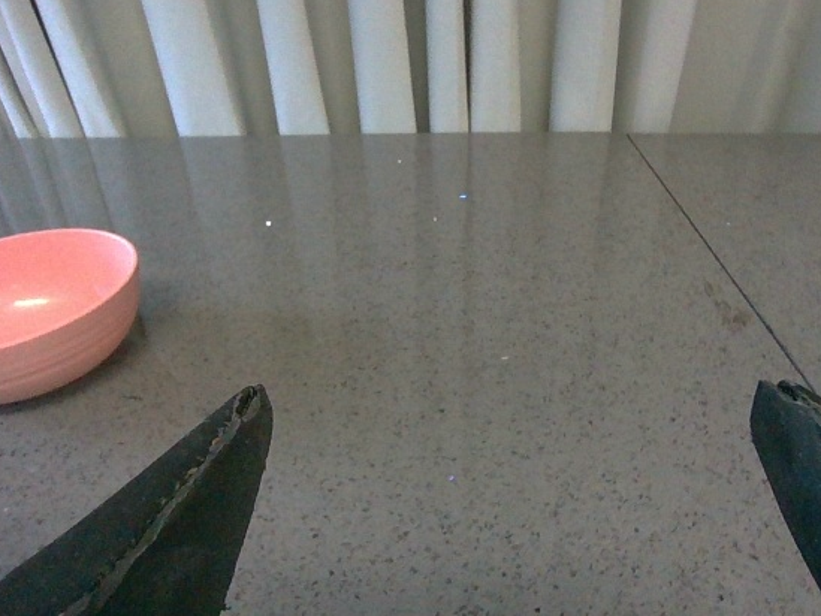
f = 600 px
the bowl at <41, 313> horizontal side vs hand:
Left.
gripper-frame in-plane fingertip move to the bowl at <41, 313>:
Left by 26.4 cm; down by 14.4 cm.
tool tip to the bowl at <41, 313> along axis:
23.1 cm.
